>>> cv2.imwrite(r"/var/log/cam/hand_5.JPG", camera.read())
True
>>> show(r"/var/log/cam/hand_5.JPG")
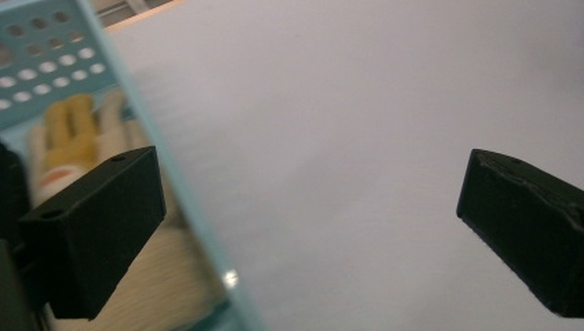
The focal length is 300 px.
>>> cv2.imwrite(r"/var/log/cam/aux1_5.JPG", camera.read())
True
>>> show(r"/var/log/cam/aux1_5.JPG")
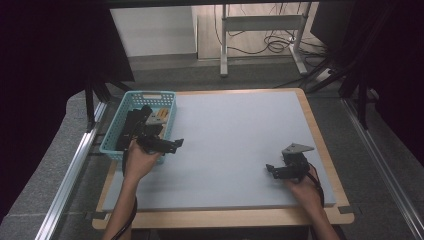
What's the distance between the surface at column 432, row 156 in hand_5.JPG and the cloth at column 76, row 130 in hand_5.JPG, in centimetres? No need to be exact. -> 27
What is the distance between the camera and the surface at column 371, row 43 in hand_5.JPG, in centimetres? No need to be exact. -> 31
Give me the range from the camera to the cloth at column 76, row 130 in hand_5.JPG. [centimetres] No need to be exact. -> 21
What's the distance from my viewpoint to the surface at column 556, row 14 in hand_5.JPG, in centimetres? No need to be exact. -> 33
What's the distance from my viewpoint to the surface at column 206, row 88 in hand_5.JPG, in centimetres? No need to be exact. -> 28
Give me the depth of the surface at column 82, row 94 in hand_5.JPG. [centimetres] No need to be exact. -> 24
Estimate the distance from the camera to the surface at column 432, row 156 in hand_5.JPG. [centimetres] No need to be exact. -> 24
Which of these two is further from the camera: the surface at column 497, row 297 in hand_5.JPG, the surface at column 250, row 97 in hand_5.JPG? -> surface at column 250, row 97 in hand_5.JPG
